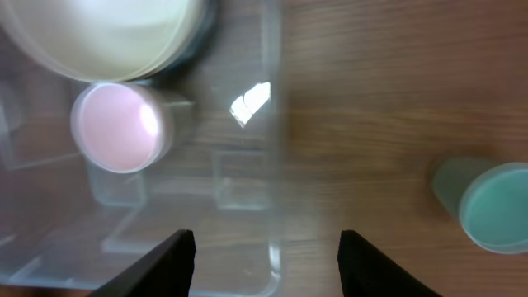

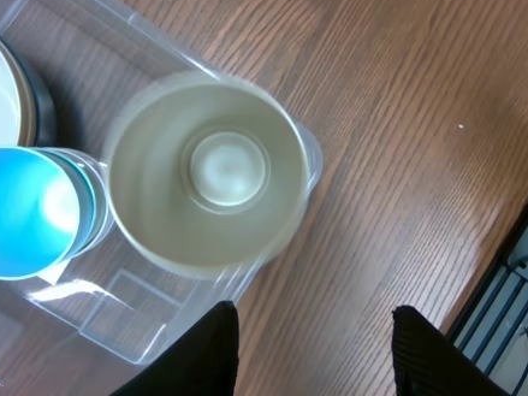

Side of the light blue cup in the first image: right.
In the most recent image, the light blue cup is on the left.
